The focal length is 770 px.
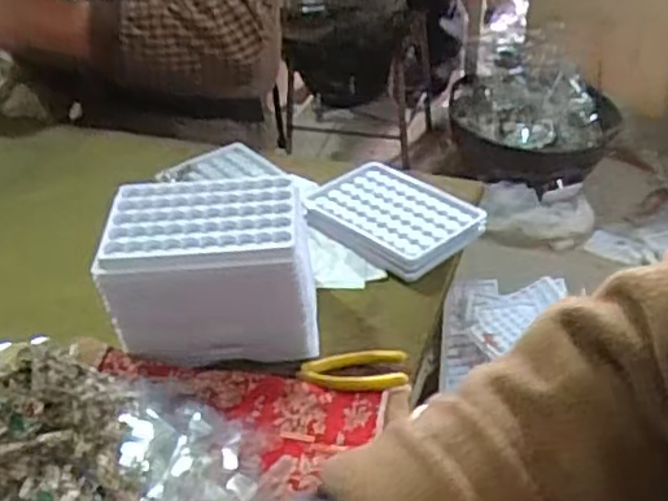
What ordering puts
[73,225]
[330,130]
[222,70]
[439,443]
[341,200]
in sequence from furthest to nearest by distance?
[330,130] → [222,70] → [73,225] → [341,200] → [439,443]

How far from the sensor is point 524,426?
0.946ft

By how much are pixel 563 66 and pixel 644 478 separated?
1.738 meters

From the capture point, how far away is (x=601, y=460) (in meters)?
0.283

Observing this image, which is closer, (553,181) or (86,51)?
(86,51)

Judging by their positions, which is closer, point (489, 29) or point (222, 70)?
point (222, 70)

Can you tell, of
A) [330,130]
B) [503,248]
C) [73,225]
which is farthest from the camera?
[330,130]

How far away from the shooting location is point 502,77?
6.563 ft

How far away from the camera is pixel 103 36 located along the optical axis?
2.609 ft

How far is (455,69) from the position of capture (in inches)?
99.29

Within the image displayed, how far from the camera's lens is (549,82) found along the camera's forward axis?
6.244ft

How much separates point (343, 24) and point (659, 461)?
5.402 feet

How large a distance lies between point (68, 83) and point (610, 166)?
54.04 inches

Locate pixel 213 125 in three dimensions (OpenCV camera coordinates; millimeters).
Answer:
(-169, -175, 1082)

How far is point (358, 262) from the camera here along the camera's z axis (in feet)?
1.985

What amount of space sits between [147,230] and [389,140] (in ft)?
5.538

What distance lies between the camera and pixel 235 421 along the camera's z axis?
470 mm

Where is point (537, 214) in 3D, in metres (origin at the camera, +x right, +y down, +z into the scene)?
(0.474, -0.083, 1.802)

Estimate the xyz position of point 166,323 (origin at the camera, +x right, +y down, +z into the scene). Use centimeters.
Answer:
(-10.7, 4.7, 49.6)

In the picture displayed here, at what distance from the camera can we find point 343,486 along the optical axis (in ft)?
0.910

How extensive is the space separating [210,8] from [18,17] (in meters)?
0.198

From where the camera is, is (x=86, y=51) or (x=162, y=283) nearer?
(x=162, y=283)

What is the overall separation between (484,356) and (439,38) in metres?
1.430
